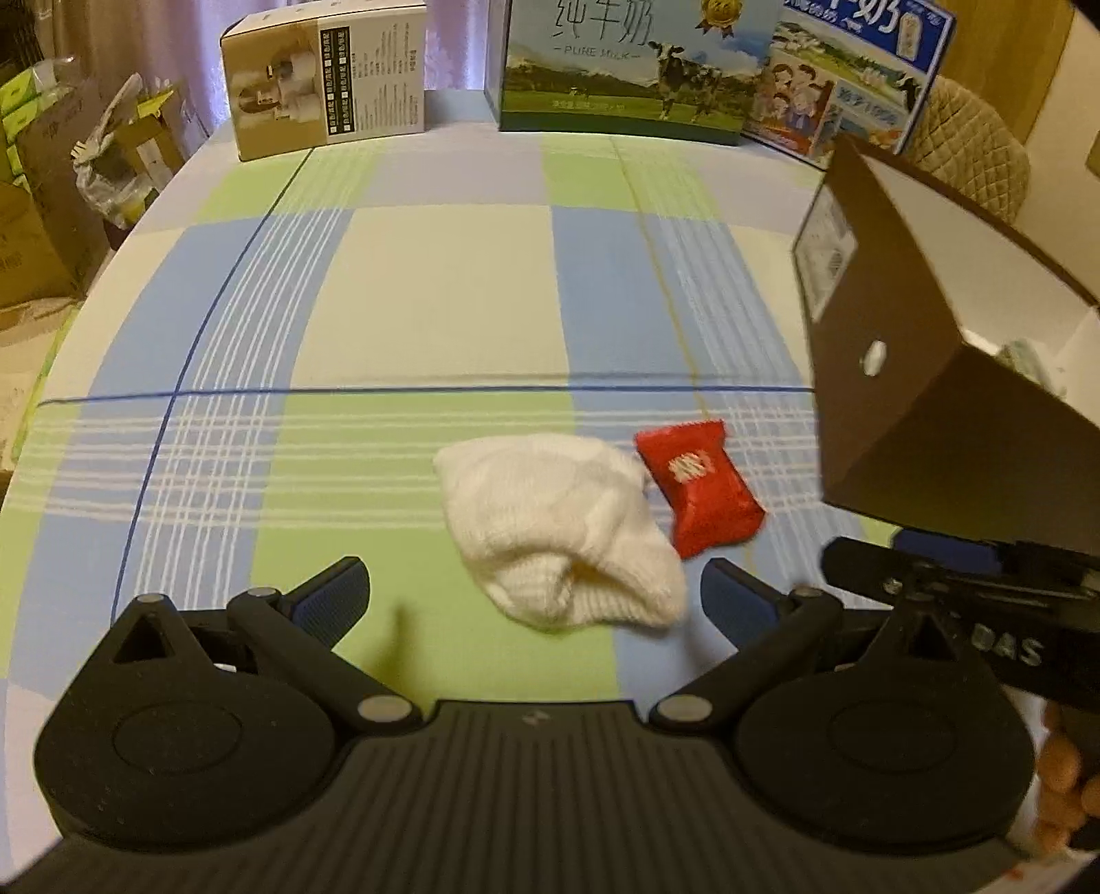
will need to grip the white knitted cloth, how wide is it
71 millimeters.
Which sits closer to the camera, the white knitted cloth or the red snack packet, in this frame?
The white knitted cloth.
